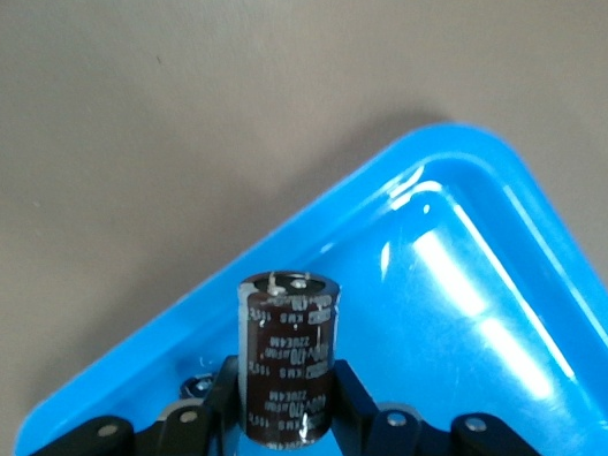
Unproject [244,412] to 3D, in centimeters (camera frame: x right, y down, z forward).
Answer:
(-1.8, 5.6, 13.4)

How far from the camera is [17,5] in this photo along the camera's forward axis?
20.0cm

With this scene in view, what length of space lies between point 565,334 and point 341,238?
11.2cm

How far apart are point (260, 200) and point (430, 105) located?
0.089 metres

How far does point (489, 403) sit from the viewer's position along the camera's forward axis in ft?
0.712

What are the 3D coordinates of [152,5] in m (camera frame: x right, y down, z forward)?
(-0.067, -0.099, 0.199)

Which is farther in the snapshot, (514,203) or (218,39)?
(218,39)

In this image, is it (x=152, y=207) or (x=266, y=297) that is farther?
(x=152, y=207)

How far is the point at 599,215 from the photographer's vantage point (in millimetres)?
205

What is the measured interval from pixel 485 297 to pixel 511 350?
3.0 centimetres

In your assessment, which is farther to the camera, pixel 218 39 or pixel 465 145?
pixel 218 39

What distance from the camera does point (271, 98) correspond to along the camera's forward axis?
0.666 ft

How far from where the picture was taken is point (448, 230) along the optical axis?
204 millimetres

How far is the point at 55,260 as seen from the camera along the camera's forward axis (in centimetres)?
21.8

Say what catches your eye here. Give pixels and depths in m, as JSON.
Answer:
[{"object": "dark electrolytic capacitor", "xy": [288, 363], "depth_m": 0.124}, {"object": "tray", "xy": [498, 293], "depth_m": 0.208}]

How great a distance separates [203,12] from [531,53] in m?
0.148

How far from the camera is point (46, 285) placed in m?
0.221

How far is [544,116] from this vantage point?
7.86 inches
